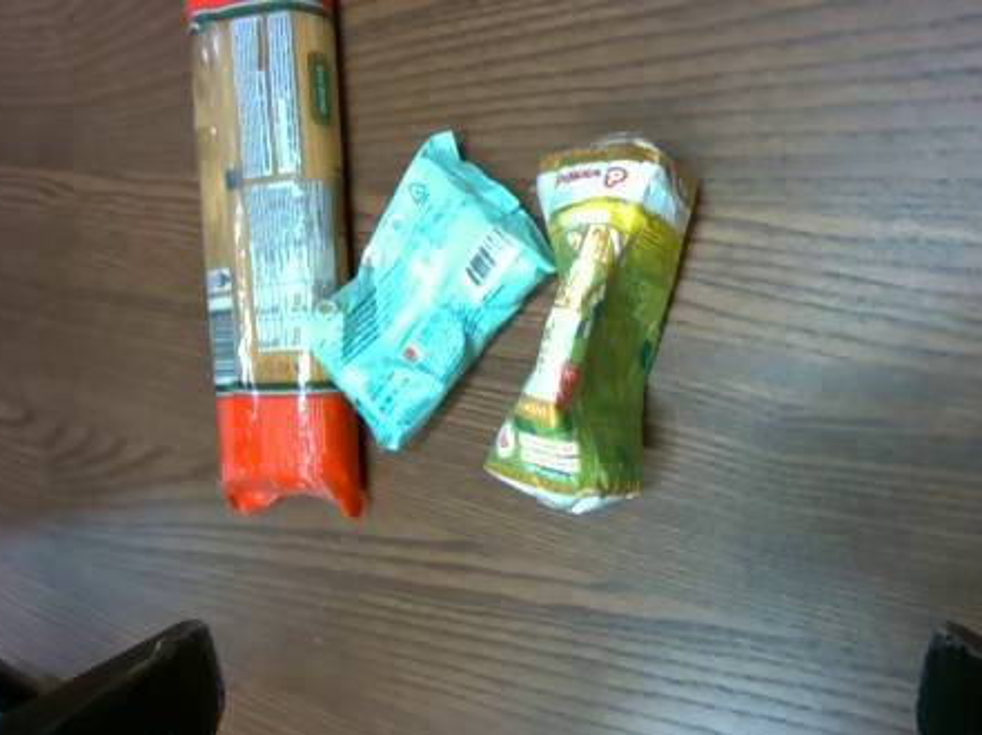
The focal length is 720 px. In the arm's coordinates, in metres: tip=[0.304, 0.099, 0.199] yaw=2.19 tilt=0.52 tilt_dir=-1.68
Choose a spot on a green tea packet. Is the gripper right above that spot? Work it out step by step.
Green tea packet: at (613, 190)
Spot straight below the gripper: (776, 443)
Error right in the image ≈ -0.052 m
Error up in the image ≈ 0.094 m
Image right, in the arm's axes = (cos(yaw), sin(yaw)) = (cos(2.19), sin(2.19)) = (-0.580, 0.814)
Image up, in the arm's axes = (-sin(yaw), cos(yaw)) = (-0.814, -0.580)
Move = error right × image right + error up × image up = -0.052 × (-0.580, 0.814) + 0.094 × (-0.814, -0.580) = (-0.046, -0.097) m
Goal = tip + move = (0.304, 0.099) + (-0.046, -0.097) = (0.258, 0.002) m
Length of the move = √((-0.046)² + (-0.097)²) = 0.107 m
Lined up (within 0.02 m)? 0.107 ≥ 0.02, so no
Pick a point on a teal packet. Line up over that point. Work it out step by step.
Teal packet: at (455, 259)
Spot straight below the gripper: (776, 443)
Error right in the image ≈ -0.133 m
Error up in the image ≈ 0.075 m
Image right, in the arm's axes = (cos(yaw), sin(yaw)) = (cos(2.19), sin(2.19)) = (-0.580, 0.814)
Image up, in the arm's axes = (-sin(yaw), cos(yaw)) = (-0.814, -0.580)
Move = error right × image right + error up × image up = -0.133 × (-0.580, 0.814) + 0.075 × (-0.814, -0.580) = (0.016, -0.152) m
Goal = tip + move = (0.304, 0.099) + (0.016, -0.152) = (0.320, -0.053) m
Length of the move = √(0.016² + (-0.152)²) = 0.153 m
Lined up before the move (within 0.02 m)? 0.153 ≥ 0.02, so no
